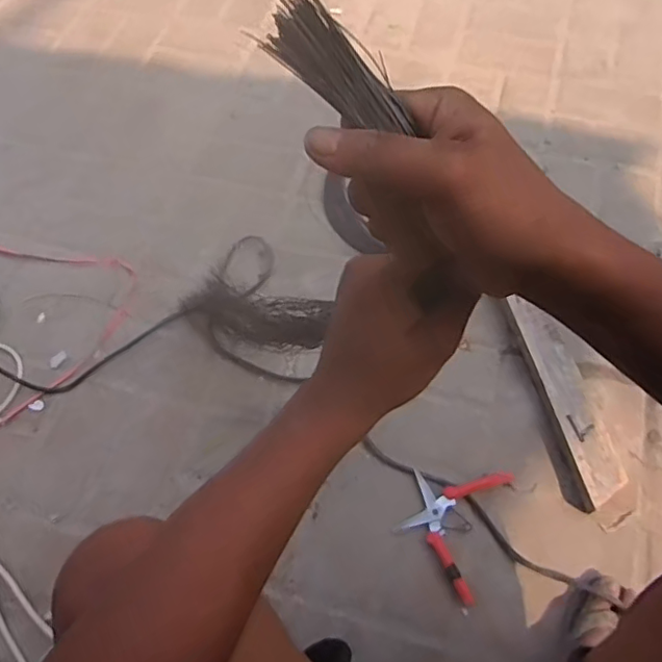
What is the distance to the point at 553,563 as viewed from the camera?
782mm

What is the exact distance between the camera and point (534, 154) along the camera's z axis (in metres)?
1.129

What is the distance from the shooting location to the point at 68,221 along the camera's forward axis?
42.95 inches

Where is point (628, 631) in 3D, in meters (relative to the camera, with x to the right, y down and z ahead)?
(0.230, 0.233, 0.457)

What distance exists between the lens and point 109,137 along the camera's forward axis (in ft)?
3.829

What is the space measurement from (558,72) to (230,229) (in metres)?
0.776

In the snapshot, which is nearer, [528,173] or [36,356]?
[528,173]

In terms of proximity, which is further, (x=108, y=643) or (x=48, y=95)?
(x=48, y=95)

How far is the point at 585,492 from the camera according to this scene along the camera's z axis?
0.804 meters

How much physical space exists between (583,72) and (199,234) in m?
0.875

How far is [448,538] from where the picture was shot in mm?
802

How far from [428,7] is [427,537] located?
1.150 metres

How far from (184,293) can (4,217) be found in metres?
0.395

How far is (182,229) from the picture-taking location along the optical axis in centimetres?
106.6

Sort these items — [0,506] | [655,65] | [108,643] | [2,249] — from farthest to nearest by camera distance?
[655,65], [2,249], [0,506], [108,643]

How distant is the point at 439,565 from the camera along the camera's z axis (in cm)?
78.7

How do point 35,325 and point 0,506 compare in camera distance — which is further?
point 35,325

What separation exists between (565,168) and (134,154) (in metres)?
0.818

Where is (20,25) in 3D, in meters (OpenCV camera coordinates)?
(-0.725, -0.713, 1.377)

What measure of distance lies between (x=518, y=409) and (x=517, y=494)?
0.141 m

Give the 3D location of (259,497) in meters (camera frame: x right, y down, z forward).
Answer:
(-0.040, 0.093, 0.332)

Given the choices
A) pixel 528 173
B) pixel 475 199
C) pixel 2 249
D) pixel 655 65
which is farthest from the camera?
pixel 655 65

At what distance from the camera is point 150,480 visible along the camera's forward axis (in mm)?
867
